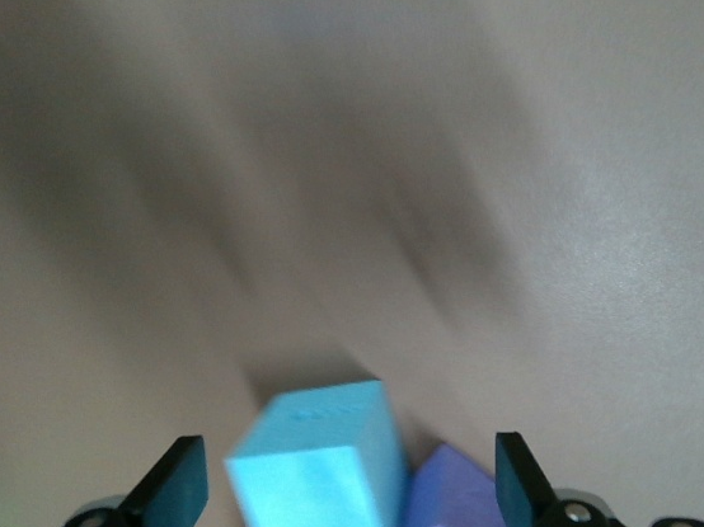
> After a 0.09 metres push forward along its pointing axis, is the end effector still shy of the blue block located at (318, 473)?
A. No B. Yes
A
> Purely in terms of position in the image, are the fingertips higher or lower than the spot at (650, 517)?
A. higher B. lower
A
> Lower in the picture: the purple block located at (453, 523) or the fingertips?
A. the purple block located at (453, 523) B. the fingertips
A
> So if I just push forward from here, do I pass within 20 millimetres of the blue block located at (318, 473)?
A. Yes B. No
B
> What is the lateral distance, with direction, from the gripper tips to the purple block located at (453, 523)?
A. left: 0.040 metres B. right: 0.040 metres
B
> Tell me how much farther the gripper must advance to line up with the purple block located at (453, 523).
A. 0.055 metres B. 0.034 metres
B
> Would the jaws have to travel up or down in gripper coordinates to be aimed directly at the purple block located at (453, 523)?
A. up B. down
B
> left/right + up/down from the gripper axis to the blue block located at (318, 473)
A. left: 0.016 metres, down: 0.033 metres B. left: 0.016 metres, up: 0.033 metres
A
